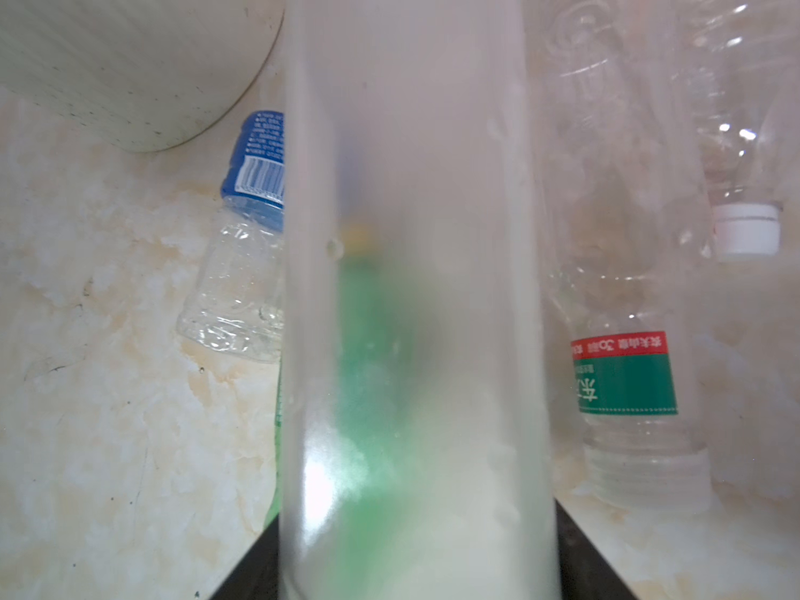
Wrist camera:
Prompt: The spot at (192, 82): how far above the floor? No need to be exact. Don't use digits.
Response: Thirty-two millimetres

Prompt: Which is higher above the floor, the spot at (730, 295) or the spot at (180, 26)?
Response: The spot at (180, 26)

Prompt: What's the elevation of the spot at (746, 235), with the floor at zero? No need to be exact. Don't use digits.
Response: Twenty-nine millimetres

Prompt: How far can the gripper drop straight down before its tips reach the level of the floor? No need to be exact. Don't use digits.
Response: Ninety-eight millimetres

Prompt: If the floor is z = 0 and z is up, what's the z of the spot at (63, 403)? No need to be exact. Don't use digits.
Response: Zero millimetres

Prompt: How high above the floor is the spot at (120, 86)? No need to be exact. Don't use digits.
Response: Fifty-seven millimetres

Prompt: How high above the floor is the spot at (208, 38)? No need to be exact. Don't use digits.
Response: Forty-two millimetres

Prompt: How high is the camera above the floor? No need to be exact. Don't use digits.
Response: One hundred ninety-six millimetres

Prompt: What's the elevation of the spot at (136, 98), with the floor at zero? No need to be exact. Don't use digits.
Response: Forty-six millimetres

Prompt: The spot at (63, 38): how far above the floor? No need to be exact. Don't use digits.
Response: Ninety-one millimetres

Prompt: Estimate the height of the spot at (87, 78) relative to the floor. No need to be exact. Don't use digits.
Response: Seventy millimetres

